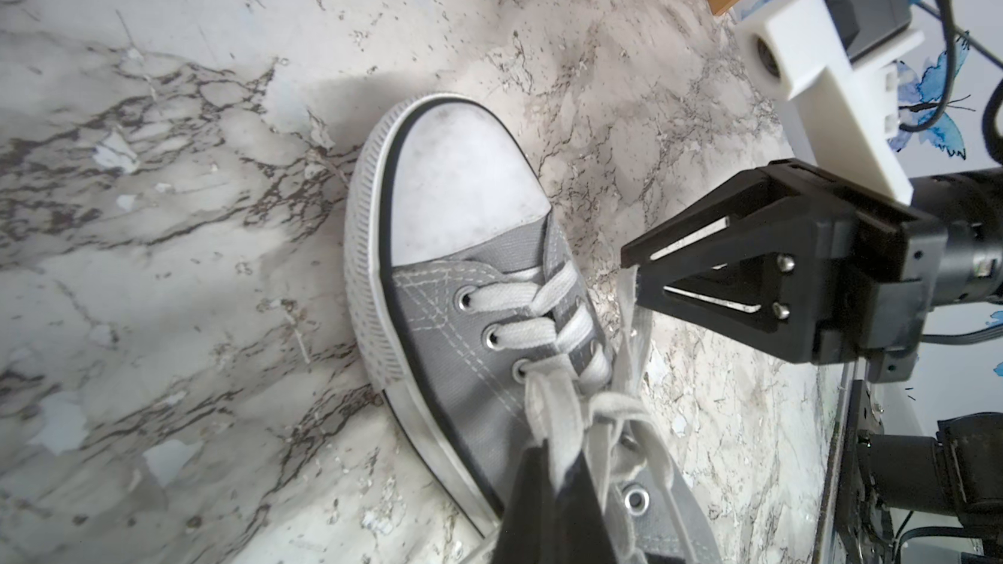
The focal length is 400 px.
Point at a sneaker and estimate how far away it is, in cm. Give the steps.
Location: (473, 313)
Opposite edges: (400, 426), (600, 326)
Apparent size = sqrt((600 - 400)^2 + (426 - 326)^2) = 224 px
Physical size ≈ 7.6 cm
Distance from the camera = focal length * physical size / apparent size = 400 * 7.6 / 224 = 13.6 cm
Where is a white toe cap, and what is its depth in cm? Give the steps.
Location: (465, 193)
Opposite edges: (422, 114), (475, 245)
Apparent size = sqrt((475 - 422)^2 + (245 - 114)^2) = 141 px
Physical size ≈ 4.5 cm
Distance from the camera = focal length * physical size / apparent size = 400 * 4.5 / 141 = 12.8 cm
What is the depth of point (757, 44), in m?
0.143
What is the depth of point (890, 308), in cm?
14.1
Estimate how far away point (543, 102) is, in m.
0.241
